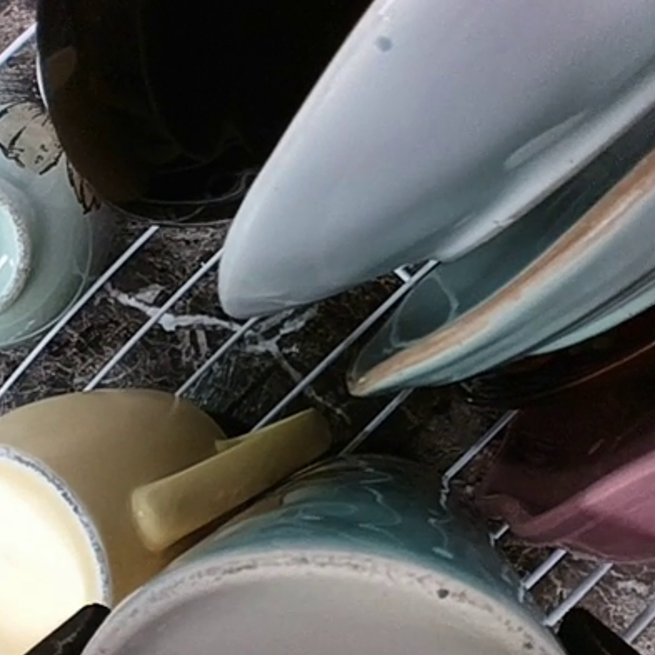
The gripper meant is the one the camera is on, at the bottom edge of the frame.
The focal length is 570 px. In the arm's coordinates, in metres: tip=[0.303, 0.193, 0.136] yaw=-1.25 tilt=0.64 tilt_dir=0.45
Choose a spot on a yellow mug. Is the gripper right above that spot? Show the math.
Yellow mug: pixel (32, 522)
Going straight down, the gripper lands at: (334, 646)
Offset right in the image ≈ -0.063 m
Offset up in the image ≈ 0.020 m
Image right, in the arm's axes = (cos(yaw), sin(yaw)) = (cos(-1.25), sin(-1.25)) = (0.315, -0.949)
Image up, in the arm's axes = (-sin(yaw), cos(yaw)) = (0.949, 0.315)
Move = offset right · image right + offset up · image up = -0.063 · (0.315, -0.949) + 0.020 · (0.949, 0.315) = (-0.001, 0.066) m
Goal = tip + move = (0.303, 0.193) + (-0.001, 0.066) = (0.302, 0.259) m
Distance to move = √((-0.001)² + 0.066²) = 0.066 m
Lined up (within 0.02 m)? 0.066 ≥ 0.02, so no
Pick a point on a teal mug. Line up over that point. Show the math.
Teal mug: pixel (349, 622)
Going straight down, the gripper lands at: (334, 646)
Offset right in the image ≈ 0.006 m
Offset up in the image ≈ 0.015 m
Image right, in the arm's axes = (cos(yaw), sin(yaw)) = (cos(-1.25), sin(-1.25)) = (0.315, -0.949)
Image up, in the arm's axes = (-sin(yaw), cos(yaw)) = (0.949, 0.315)
Move = offset right · image right + offset up · image up = 0.006 · (0.315, -0.949) + 0.015 · (0.949, 0.315) = (0.016, -0.001) m
Goal = tip + move = (0.303, 0.193) + (0.016, -0.001) = (0.319, 0.192) m
Distance to move = √(0.016² + (-0.001)²) = 0.016 m
Lined up before the move (within 0.02 m)? 0.016 < 0.02, so yes
